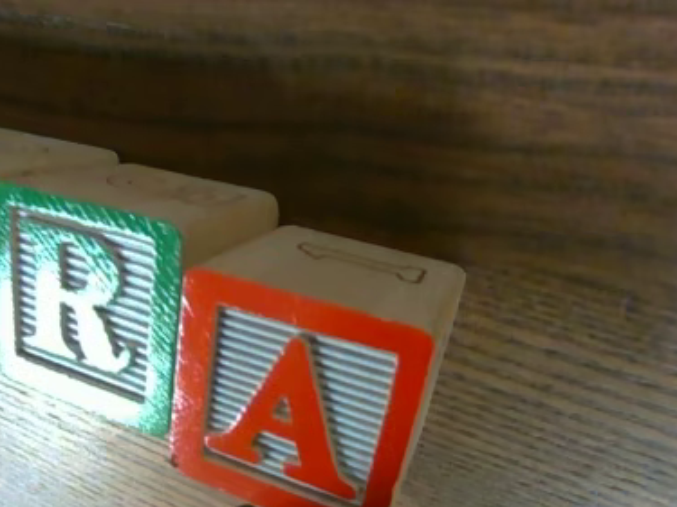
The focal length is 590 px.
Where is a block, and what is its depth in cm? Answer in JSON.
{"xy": [318, 309], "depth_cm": 6.4}
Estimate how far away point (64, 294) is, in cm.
7.6
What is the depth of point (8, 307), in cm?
8.2
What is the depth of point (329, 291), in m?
0.067
